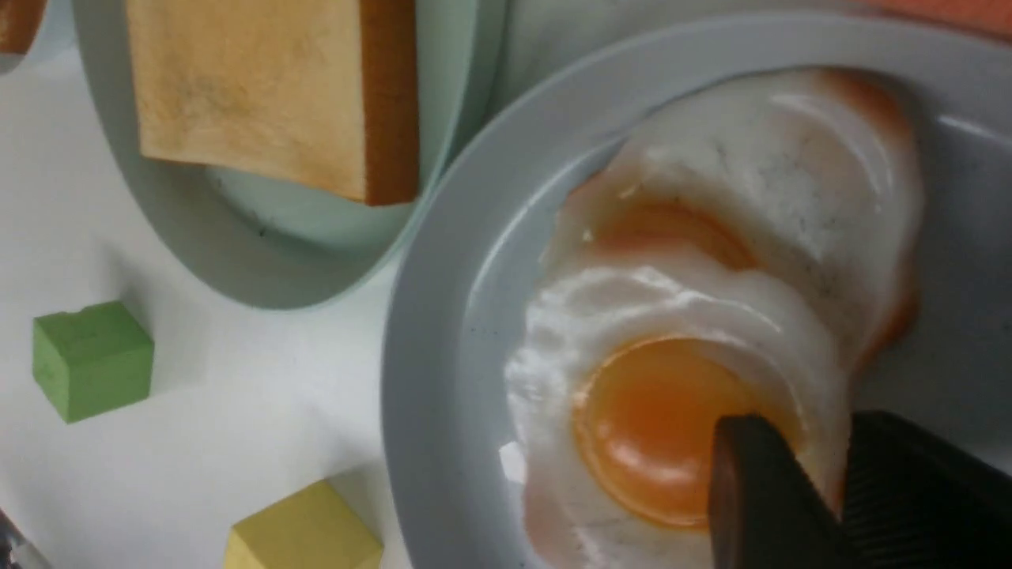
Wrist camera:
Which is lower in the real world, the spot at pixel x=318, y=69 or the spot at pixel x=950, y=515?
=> spot at pixel x=318, y=69
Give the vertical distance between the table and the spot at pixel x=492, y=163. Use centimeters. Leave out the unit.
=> 1.7
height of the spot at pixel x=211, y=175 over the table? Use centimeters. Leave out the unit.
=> 0.0
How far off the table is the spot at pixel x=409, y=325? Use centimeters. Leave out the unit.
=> 1.9
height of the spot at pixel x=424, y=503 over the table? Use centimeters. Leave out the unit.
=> 1.8
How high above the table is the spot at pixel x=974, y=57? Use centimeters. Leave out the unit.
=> 1.8
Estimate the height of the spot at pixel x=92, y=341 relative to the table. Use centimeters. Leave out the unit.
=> 1.9
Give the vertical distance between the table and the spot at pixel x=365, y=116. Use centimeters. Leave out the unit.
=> 1.9
